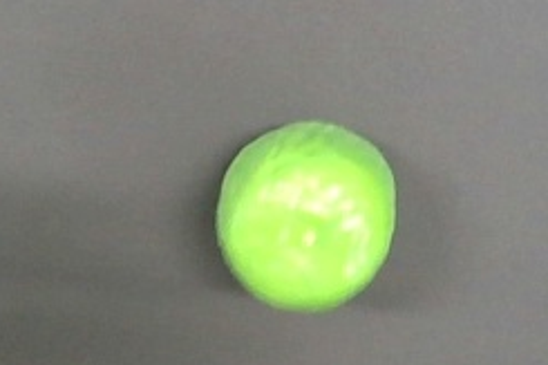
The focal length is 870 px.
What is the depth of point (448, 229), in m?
0.391
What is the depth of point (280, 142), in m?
0.347
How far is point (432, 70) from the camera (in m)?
0.379
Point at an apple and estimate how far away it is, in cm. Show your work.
Pixel: (307, 213)
Endpoints: (306, 122), (306, 312)
Apparent size = 312 − 122 = 190 px
Real size ≈ 7.6 cm
Distance from the camera = focal length × real size ÷ apparent size = 870 × 7.6 ÷ 190 = 34.8 cm
